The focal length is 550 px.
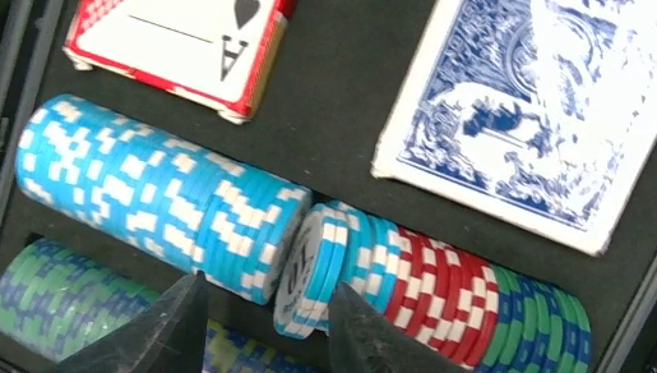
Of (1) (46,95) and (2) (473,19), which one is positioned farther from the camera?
(1) (46,95)

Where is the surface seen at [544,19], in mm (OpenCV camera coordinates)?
(56, -43, 153)

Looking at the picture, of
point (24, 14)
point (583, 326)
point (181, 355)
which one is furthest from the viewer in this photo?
point (24, 14)

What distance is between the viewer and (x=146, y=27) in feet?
0.56

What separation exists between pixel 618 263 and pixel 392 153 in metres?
0.07

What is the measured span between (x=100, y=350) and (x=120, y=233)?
0.272ft

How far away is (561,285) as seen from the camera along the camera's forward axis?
0.527 ft

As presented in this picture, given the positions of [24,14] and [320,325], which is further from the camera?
[24,14]

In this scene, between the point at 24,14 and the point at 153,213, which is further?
the point at 24,14

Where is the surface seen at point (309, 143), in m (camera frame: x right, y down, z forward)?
(-0.006, -0.013, 0.170)

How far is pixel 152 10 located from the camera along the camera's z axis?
169mm

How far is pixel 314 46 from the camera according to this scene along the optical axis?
16.9 centimetres

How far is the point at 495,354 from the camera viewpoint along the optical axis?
14.9 cm

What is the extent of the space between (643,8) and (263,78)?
0.10 metres

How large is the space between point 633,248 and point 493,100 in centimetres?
5.5

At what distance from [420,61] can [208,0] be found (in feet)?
0.21

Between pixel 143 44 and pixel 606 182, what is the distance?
13.8 centimetres

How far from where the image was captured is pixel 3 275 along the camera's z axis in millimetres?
173

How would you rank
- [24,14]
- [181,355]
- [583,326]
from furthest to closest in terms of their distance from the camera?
[24,14], [583,326], [181,355]

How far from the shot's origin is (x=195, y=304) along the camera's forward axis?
131 mm

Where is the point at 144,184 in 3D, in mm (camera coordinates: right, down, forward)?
(-55, -1, 161)

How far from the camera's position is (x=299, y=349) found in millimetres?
172

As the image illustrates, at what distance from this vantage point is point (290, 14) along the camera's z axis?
0.553 ft
